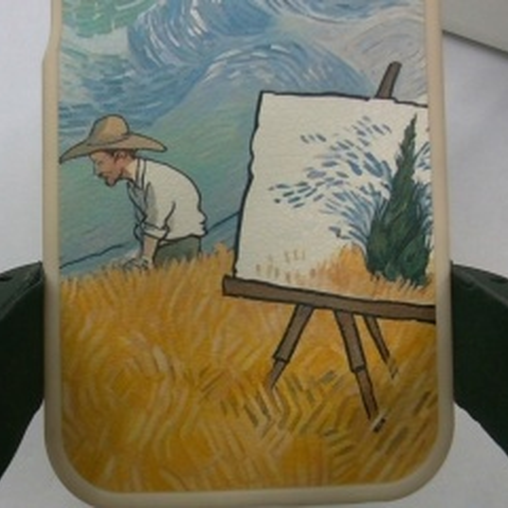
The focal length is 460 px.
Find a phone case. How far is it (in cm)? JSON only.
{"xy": [246, 216], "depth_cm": 8.1}
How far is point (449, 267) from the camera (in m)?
0.083
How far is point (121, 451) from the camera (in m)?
0.079
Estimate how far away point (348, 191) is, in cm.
8.1
